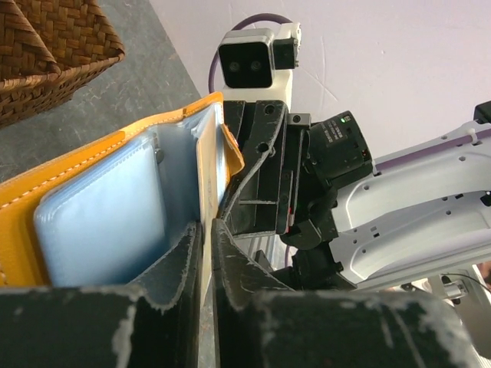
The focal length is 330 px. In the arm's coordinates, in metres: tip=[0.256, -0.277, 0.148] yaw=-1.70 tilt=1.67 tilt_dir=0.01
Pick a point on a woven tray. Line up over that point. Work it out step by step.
Woven tray: at (12, 51)
Spot straight below the gripper: (15, 316)
Offset right in the image ≈ -0.102 m
Offset up in the image ≈ 0.111 m
Image right, in the arm's axes = (cos(yaw), sin(yaw)) = (cos(-1.70), sin(-1.70)) = (-0.129, -0.992)
Image up, in the arm's axes = (-sin(yaw), cos(yaw)) = (0.992, -0.129)
Move = offset right × image right + offset up × image up = -0.102 × (-0.129, -0.992) + 0.111 × (0.992, -0.129) = (0.123, 0.087) m
Goal = tip + move = (0.256, -0.277) + (0.123, 0.087) = (0.379, -0.190) m
Length of the move = √(0.123² + 0.087²) = 0.151 m
Lined up already (within 0.02 m)? 0.151 ≥ 0.02, so no
